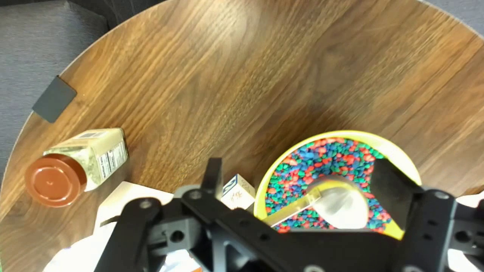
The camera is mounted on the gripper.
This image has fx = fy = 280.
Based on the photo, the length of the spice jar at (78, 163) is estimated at 10.7 centimeters.
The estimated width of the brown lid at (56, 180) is 4.5 centimeters.
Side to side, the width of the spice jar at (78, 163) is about 5.4 centimeters.
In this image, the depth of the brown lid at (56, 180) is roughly 22.7 centimeters.
